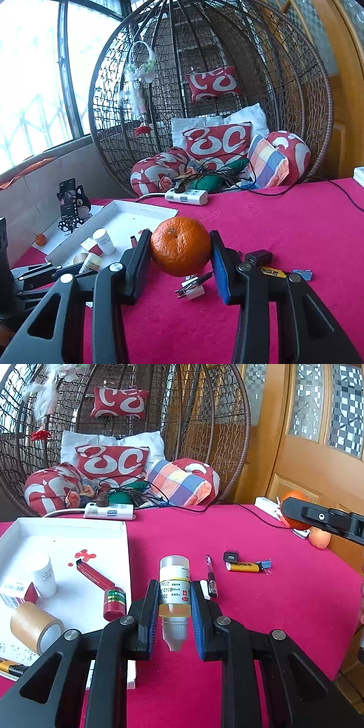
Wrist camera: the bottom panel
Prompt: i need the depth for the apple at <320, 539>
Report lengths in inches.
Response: approx. 18.7 in

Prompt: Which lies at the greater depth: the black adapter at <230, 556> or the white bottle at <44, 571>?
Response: the black adapter

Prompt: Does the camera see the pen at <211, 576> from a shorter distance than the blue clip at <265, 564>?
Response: yes

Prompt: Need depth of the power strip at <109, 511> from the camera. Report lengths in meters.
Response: approx. 0.409 m

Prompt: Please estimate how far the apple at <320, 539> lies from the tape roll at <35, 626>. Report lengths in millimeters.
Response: approx. 702 mm

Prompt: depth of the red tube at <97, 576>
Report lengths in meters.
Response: approx. 0.245 m

